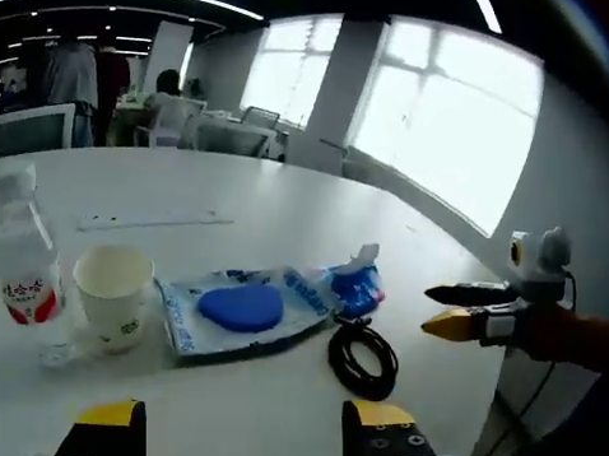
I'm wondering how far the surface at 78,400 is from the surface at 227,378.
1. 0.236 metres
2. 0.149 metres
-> 2.
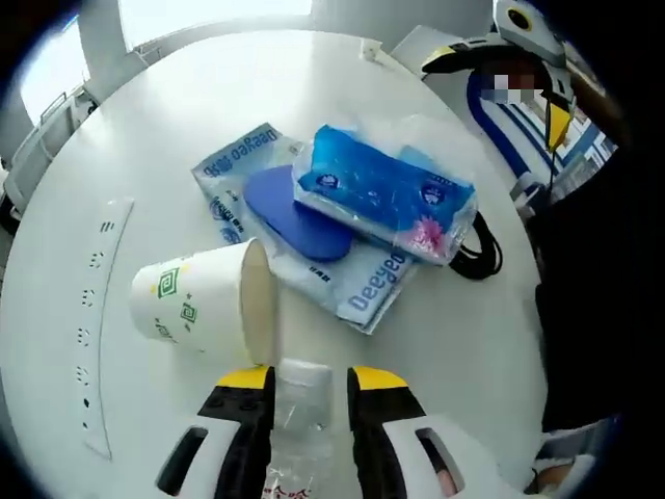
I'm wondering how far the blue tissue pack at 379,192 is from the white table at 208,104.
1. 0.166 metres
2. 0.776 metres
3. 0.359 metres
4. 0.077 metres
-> 3.
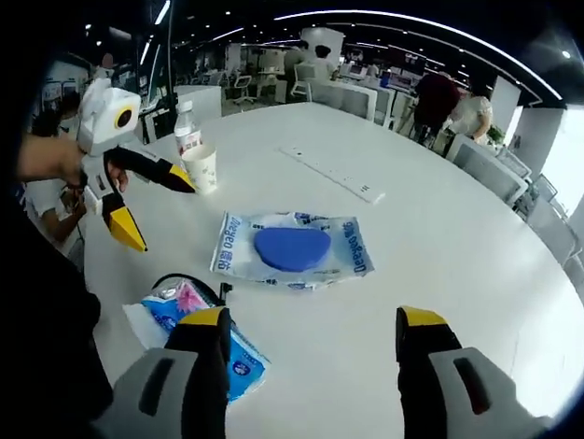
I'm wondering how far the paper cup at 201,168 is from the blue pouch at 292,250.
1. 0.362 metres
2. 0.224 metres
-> 2.
